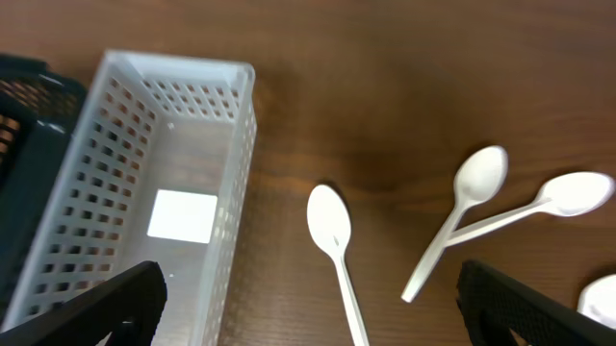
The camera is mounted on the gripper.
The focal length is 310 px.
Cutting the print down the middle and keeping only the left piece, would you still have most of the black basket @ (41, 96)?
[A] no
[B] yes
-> B
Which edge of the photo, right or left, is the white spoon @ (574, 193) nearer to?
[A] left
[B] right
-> B
